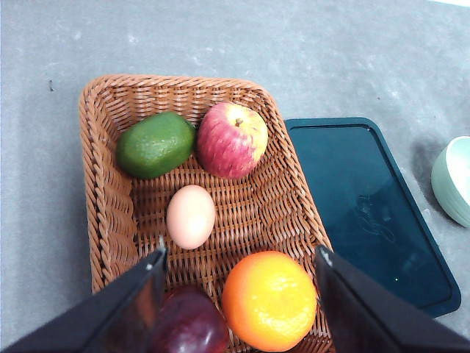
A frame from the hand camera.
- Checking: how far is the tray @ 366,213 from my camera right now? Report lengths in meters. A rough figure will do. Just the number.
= 0.42
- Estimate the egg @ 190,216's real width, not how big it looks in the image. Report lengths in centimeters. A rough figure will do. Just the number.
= 4
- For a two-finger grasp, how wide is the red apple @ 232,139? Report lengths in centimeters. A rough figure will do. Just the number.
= 7
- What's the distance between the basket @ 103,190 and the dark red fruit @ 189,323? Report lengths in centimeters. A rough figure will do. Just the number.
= 12
